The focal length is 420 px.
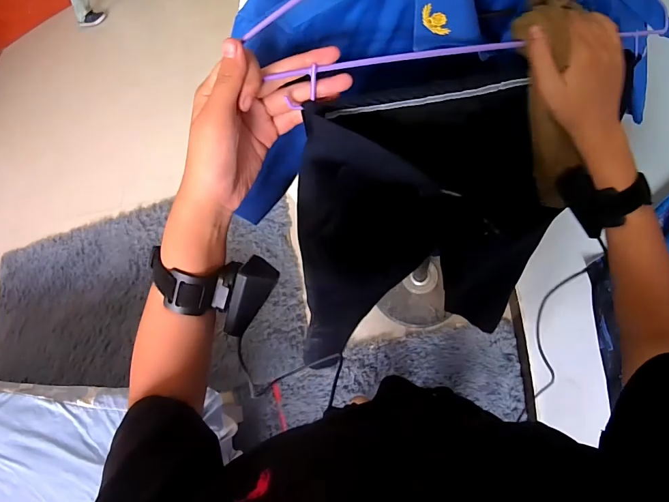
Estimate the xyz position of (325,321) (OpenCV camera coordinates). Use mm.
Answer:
(-15, 121, 716)

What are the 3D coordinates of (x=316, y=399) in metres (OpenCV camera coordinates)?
(-0.057, 0.500, 1.355)

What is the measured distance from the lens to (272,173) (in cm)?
44.1

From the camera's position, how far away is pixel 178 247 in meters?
0.30

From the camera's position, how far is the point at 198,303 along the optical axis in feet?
1.04

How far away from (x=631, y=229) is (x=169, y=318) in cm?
40.0

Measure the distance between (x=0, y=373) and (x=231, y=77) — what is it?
2.21m

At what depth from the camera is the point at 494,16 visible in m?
0.34

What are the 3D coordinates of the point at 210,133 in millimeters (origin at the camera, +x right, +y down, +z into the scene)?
(-81, -76, 258)

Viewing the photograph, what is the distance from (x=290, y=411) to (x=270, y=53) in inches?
49.41

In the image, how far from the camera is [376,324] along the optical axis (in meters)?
1.43

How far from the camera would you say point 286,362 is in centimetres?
140.3

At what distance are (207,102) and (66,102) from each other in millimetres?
2553

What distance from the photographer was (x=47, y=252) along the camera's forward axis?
5.577ft

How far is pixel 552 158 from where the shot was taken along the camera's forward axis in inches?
14.65

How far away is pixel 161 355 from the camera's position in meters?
0.32
